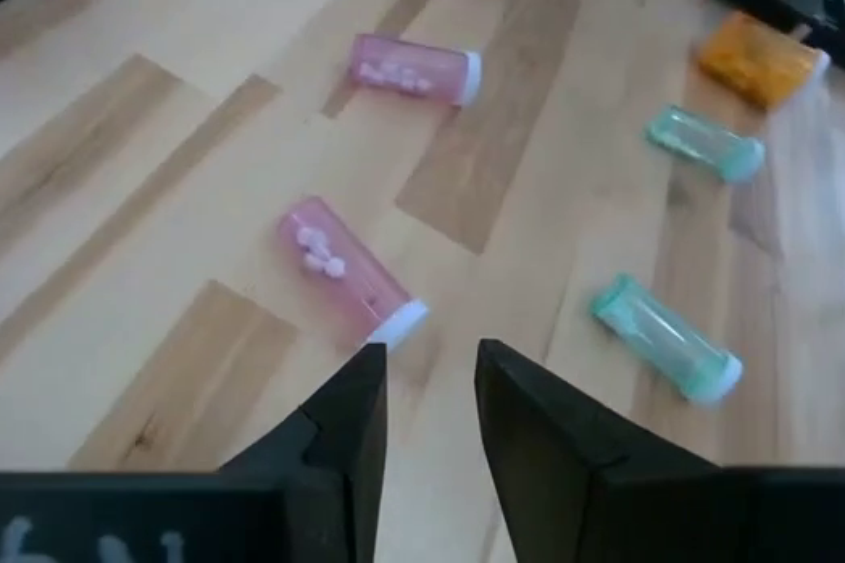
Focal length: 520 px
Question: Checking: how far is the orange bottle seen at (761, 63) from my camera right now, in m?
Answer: 0.360 m

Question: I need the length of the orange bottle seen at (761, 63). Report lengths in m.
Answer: 0.071 m

